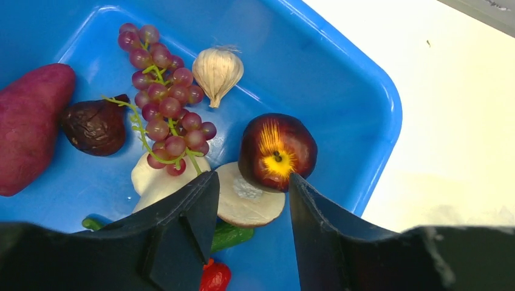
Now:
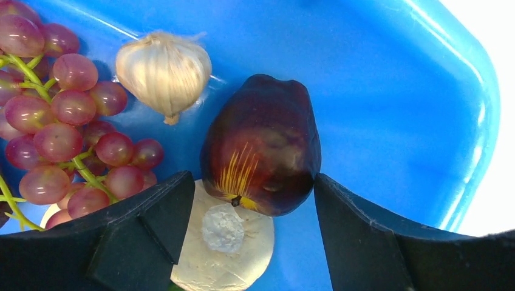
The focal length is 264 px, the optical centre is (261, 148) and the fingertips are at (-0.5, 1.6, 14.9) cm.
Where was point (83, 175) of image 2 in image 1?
[173, 132]
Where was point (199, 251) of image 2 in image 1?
[232, 196]
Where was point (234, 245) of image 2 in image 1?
[255, 197]
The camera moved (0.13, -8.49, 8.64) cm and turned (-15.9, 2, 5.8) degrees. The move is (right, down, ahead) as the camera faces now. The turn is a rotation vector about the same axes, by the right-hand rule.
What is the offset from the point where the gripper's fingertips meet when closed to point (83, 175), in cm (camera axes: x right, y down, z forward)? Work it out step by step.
Match in image 1: (173, 132)
Lens distortion: small
Corrected for the turn = (173, 132) rotated by (15.9, -2, -5.8) degrees = (152, 65)
Disparity in y = 65 - 175 = -110 px
Pixels from centre = 65 - 148 = -83 px
Depth = (focal length * move down - pixels from centre * move ahead) / disparity = (264 * (-8.49) - (-83) * 8.64) / (-110) = (-2241.36 - (-717.12)) / (-110) = -1524.24 / (-110) = 13.9 cm
Right of the camera = (x - centre x) * depth / focal length = (83 - 261) * 13.9 / 264 = -9.4 cm
Down from the camera = (y - centre y) * depth / focal length = (175 - 148) * 13.9 / 264 = 1.4 cm
Offset = (right, down, depth) - fingertips = (-9.4, 1.4, 13.9) - (-0.5, 1.6, 14.9) = (-8.9, -0.2, -1.0) cm
Would the fingertips close on that exact spot? no
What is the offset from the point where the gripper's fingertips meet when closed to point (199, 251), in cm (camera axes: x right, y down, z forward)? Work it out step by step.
Match in image 1: (232, 196)
Lens distortion: small
Corrected for the turn = (232, 196) rotated by (15.9, -2, -5.8) degrees = (224, 125)
Disparity in y = 125 - 251 = -126 px
Pixels from centre = 125 - 148 = -23 px
Depth = (focal length * move down - pixels from centre * move ahead) / disparity = (264 * (-8.49) - (-23) * 8.64) / (-126) = (-2241.36 - (-198.72)) / (-126) = -2042.64 / (-126) = 16.2 cm
Right of the camera = (x - centre x) * depth / focal length = (199 - 261) * 16.2 / 264 = -3.8 cm
Down from the camera = (y - centre y) * depth / focal length = (251 - 148) * 16.2 / 264 = 6.3 cm
Offset = (right, down, depth) - fingertips = (-3.8, 6.3, 16.2) - (-0.5, 1.6, 14.9) = (-3.3, 4.7, 1.3) cm
Would the fingertips close on that exact spot? no
